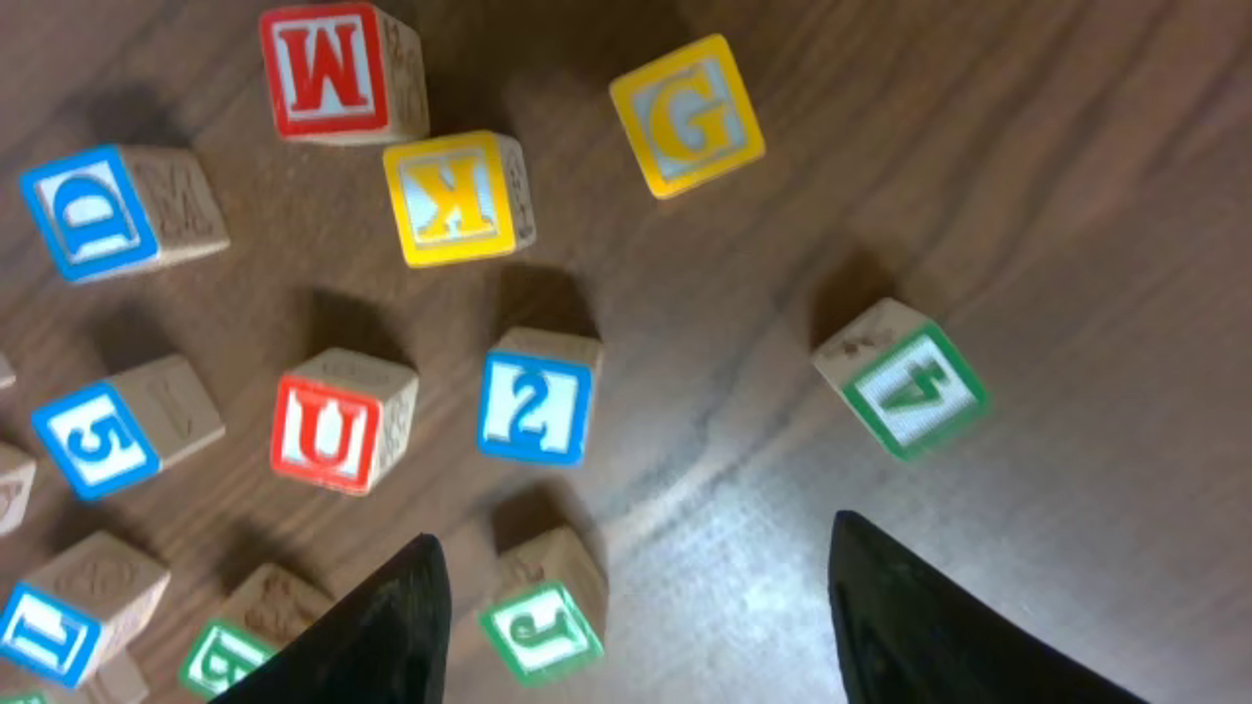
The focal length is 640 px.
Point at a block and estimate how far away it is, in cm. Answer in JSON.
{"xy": [124, 429], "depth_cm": 18.3}
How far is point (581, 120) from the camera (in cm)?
18.6
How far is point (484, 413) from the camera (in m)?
0.18
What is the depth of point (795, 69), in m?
0.18
